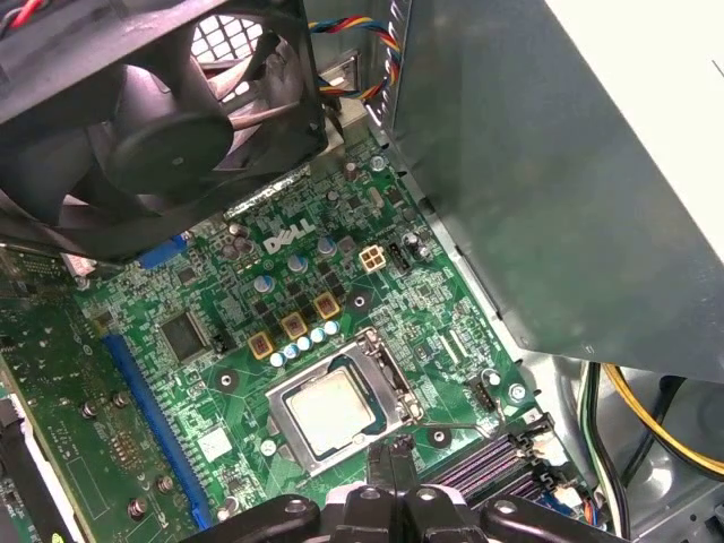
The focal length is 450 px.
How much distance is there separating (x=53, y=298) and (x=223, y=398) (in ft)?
0.284

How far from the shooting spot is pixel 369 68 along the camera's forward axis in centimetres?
19.4

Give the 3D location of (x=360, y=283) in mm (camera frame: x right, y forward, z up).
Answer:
(0, 223, -3)

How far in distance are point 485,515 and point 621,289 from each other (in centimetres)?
6.6

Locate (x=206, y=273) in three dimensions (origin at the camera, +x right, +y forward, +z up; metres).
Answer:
(-0.077, 0.224, 0.002)

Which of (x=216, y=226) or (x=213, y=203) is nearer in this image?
(x=213, y=203)

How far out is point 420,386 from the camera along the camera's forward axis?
0.717ft

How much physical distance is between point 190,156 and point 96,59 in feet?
0.156

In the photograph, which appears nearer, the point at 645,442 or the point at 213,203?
the point at 213,203

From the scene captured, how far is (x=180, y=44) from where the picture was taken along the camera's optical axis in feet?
0.336

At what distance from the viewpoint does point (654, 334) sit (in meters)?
0.113

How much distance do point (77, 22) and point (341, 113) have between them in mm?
131

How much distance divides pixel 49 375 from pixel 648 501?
10.90 inches

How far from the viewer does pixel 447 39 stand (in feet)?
0.424

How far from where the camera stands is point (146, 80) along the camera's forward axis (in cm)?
11.2

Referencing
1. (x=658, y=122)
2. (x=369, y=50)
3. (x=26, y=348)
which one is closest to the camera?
(x=658, y=122)

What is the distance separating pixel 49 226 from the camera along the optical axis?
13.2 centimetres

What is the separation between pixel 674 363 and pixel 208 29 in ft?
0.532

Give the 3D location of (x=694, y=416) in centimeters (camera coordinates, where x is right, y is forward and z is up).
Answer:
(17.1, 22.8, -7.2)

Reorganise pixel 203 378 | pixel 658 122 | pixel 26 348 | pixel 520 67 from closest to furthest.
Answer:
pixel 658 122
pixel 520 67
pixel 26 348
pixel 203 378

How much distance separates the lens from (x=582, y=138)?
9.9cm

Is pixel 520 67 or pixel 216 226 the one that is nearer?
pixel 520 67

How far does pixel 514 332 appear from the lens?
0.222m
